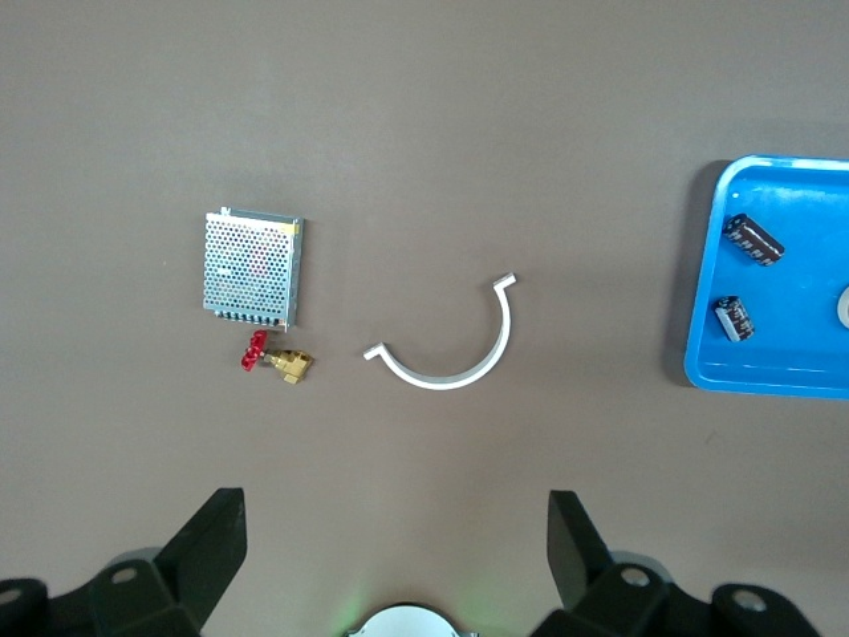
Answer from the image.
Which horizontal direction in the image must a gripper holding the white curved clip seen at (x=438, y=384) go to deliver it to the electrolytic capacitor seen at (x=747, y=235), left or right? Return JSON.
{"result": "right"}

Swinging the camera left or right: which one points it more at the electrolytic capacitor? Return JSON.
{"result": "right"}

